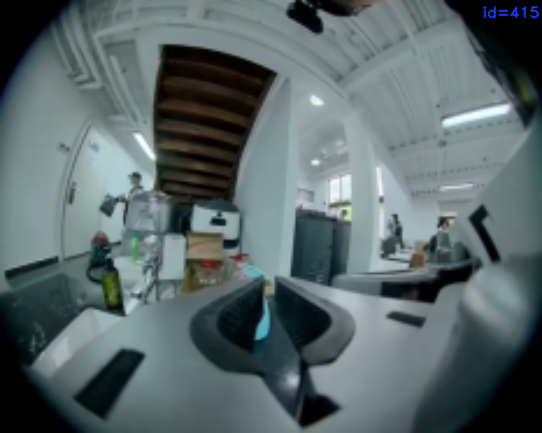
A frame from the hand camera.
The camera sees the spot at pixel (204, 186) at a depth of 2.13 m.
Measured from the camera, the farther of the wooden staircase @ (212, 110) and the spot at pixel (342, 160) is the spot at pixel (342, 160).
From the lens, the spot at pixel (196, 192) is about 2.09 m away.
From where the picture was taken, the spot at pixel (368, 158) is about 1.05 m away.
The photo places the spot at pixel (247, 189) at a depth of 1.68 m.
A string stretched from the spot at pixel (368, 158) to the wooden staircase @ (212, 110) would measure 1.84 m.
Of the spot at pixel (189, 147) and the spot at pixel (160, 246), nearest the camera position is the spot at pixel (160, 246).
